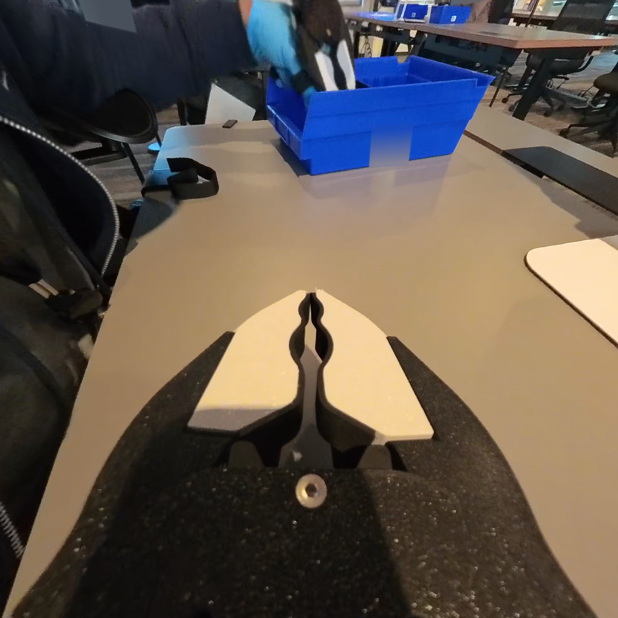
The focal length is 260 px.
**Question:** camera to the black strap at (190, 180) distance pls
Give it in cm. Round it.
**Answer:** Approximately 37 centimeters.

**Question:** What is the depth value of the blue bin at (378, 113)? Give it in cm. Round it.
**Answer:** Maybe 35 centimeters.

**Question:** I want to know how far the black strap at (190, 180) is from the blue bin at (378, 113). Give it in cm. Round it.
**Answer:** Around 27 centimeters, point to point.

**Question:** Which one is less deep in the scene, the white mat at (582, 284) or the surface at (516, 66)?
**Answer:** Pretty sure it's the white mat at (582, 284).

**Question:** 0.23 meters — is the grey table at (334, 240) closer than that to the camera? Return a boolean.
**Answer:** False

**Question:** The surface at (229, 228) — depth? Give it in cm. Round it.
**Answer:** It's 31 centimeters away.

